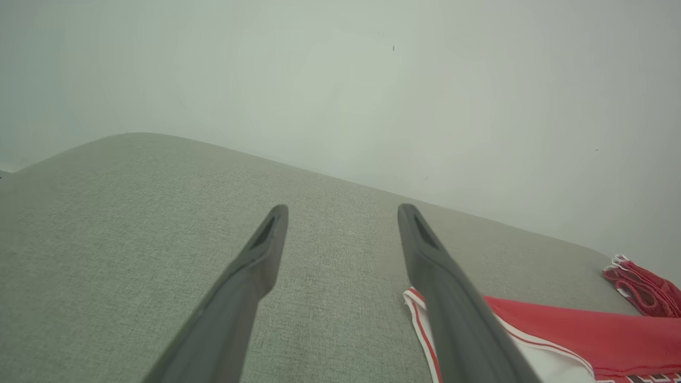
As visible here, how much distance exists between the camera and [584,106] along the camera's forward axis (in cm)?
60.4

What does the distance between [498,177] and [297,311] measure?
2.122ft

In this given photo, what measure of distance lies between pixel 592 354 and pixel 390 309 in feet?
0.762

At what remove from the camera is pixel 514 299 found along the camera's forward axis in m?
0.308

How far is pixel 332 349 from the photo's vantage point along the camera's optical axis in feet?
0.662

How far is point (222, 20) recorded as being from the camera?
1.744 ft

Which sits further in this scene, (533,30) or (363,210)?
(533,30)

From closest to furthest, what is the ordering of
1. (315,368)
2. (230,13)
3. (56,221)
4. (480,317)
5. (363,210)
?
(480,317)
(315,368)
(56,221)
(363,210)
(230,13)

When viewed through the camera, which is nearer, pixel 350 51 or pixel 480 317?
pixel 480 317

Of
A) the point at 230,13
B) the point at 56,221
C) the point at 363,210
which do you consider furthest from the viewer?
the point at 230,13

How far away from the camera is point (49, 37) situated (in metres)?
0.531

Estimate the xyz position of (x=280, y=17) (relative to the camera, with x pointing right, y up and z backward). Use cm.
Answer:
(-11.6, 33.8, -53.0)

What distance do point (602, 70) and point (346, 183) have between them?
2.051 ft

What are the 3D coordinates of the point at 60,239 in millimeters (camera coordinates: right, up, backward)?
(-241, -41, -218)

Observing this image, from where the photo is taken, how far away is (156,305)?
19.2cm

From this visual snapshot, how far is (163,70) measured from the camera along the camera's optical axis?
1.858ft

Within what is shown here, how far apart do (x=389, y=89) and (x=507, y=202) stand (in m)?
0.438

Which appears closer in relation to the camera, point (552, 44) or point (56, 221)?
point (56, 221)

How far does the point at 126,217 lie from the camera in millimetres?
258

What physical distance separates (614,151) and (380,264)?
29.89 inches

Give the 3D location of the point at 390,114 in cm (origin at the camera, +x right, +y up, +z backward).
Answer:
(11.3, 17.2, -61.1)

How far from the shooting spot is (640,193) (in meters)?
0.698

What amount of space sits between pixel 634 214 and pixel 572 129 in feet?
1.230
